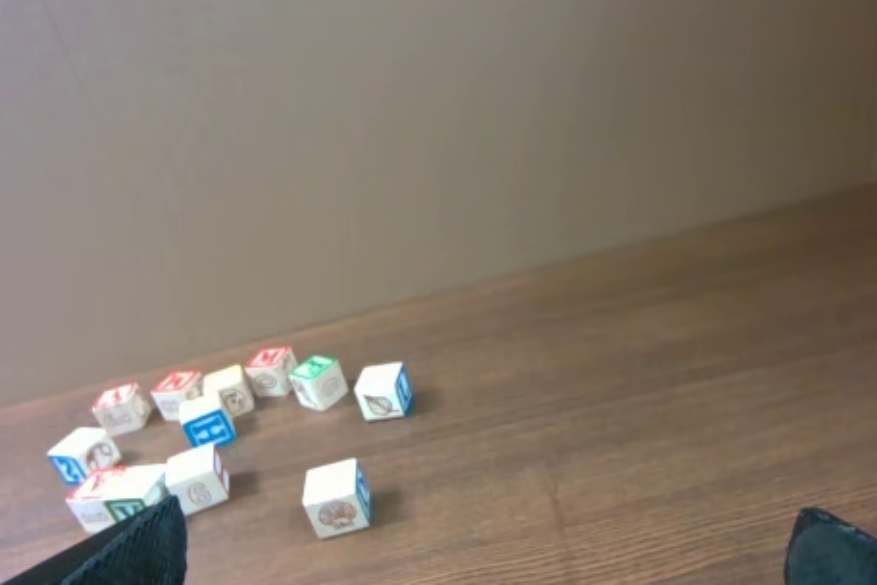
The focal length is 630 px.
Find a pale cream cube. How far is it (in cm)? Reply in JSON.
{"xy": [199, 482], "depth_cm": 39.6}
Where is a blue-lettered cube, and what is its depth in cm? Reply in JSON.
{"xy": [383, 385], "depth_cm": 44.3}
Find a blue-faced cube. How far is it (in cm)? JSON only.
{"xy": [83, 453], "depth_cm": 45.4}
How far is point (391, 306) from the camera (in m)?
0.631
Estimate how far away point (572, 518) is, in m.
0.333
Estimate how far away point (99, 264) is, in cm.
57.6
